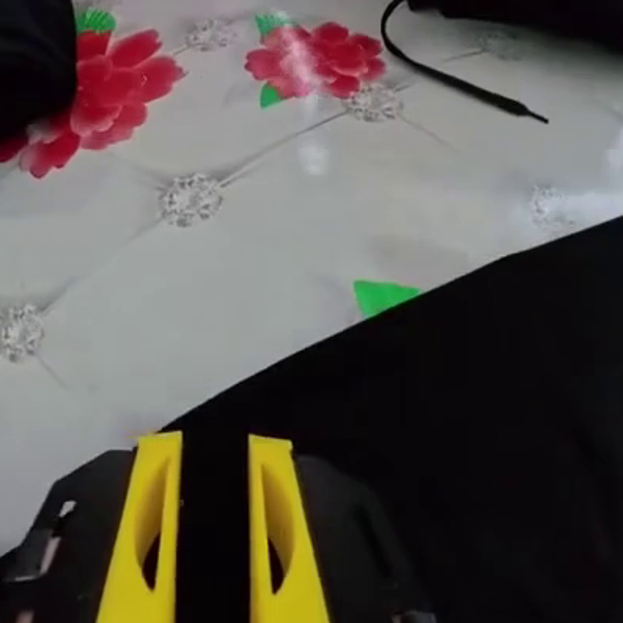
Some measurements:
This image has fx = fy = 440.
Query: What's the distance from my viewpoint to the spot at <581, 351>?
Result: roughly 17.2 centimetres
Query: Taking depth into account, what's the distance between the spot at <581, 351> and the spot at <376, 288>?
Result: roughly 9.0 centimetres
Query: Check whether the distance from the camera to the spot at <147, 176> exceeds 30 centimetres. Return a boolean.
Result: false
Query: How far into the scene is the spot at <376, 288>, counting from the camera?
Result: roughly 19.0 centimetres
Query: What's the camera's distance to the spot at <310, 350>?
Result: roughly 18.3 centimetres
